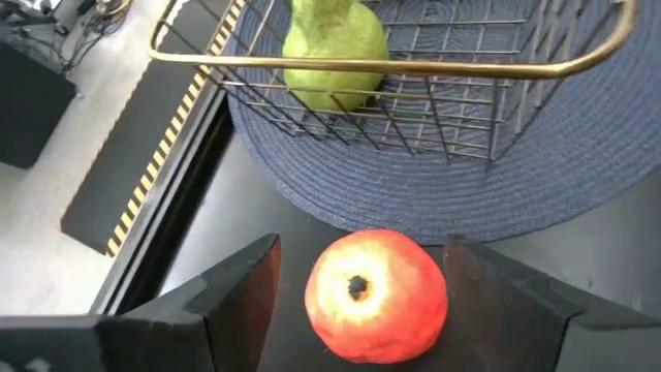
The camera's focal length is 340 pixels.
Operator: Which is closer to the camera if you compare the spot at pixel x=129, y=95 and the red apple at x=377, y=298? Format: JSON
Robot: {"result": "red apple at x=377, y=298"}
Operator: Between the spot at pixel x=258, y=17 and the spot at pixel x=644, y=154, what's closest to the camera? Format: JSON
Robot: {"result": "spot at pixel x=644, y=154"}
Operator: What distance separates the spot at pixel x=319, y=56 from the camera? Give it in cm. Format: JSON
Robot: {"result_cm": 21.6}
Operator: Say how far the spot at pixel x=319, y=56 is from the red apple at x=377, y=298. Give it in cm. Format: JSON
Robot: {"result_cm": 15.2}
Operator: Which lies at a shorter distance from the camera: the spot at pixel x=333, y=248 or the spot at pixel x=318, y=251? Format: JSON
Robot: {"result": "spot at pixel x=333, y=248"}
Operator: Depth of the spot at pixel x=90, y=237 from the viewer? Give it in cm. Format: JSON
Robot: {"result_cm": 163.2}
